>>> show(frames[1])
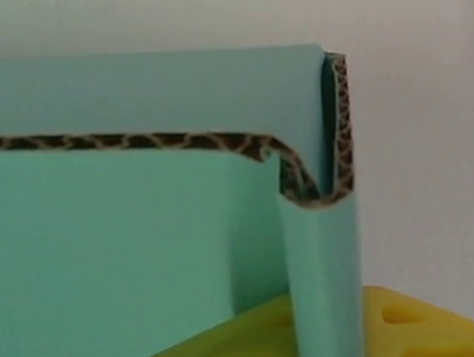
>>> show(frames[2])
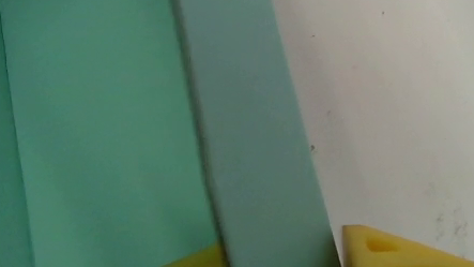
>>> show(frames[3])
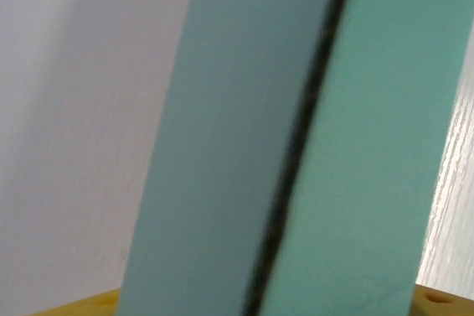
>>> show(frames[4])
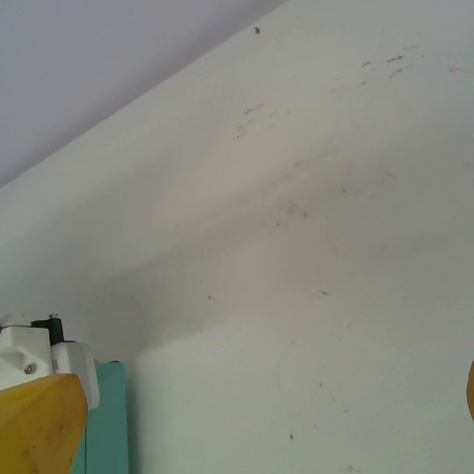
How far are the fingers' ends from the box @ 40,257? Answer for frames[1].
Around 0.062m.
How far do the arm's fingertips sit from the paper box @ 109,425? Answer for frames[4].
Around 0.247m.
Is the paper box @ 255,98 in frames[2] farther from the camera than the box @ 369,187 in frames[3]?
Yes.
